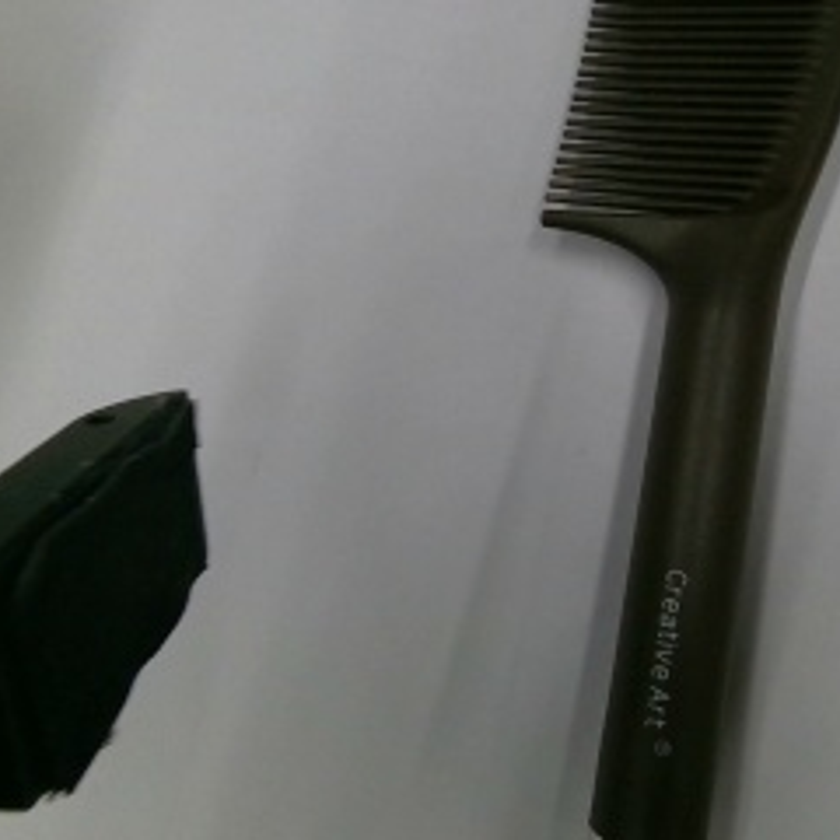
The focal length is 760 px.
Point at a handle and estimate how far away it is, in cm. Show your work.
Position in the image: (656, 757)
Edges: (637, 530), (745, 545)
Span in pixels = sqrt((745 - 637)**2 + (545 - 530)**2) = 109 px
Physical span ~ 1.8 cm
Depth = focal length * physical span / span in pixels = 760 * 1.8 / 109 = 12.6 cm
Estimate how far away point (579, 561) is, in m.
0.145
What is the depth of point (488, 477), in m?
0.150
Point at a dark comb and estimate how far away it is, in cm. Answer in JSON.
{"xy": [715, 78], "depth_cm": 14.6}
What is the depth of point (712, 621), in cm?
12.6
